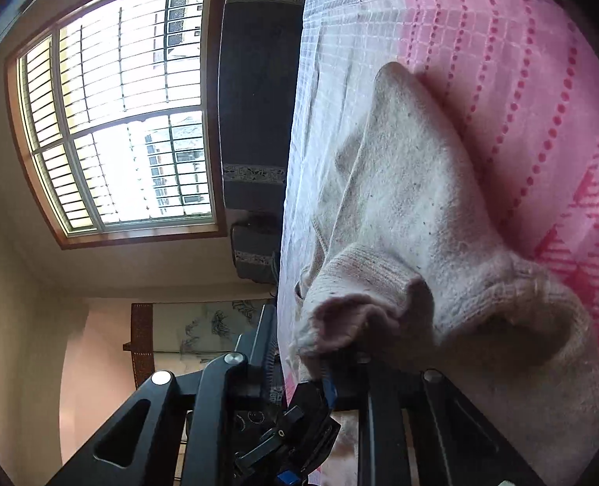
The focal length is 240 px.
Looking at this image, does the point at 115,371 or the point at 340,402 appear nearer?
the point at 340,402

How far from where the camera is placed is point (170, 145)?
4.796 ft

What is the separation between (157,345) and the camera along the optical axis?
6.084 feet

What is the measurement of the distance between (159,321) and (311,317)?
2.424 metres

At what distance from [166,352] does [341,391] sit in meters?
2.392

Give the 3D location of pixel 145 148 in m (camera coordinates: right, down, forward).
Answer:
(-1.126, -0.712, 1.412)

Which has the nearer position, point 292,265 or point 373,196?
point 373,196

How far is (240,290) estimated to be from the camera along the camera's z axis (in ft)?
7.475

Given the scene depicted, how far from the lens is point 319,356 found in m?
0.094

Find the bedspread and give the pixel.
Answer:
(509, 83)

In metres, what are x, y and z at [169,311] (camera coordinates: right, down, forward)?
(-1.269, 0.659, 2.034)

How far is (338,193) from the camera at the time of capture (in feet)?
0.691

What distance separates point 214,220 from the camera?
1.828 metres

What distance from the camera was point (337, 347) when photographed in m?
0.093

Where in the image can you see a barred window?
(119, 122)

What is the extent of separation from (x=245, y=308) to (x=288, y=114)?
1765 mm

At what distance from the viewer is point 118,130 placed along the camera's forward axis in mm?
1219

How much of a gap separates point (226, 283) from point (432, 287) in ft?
7.768
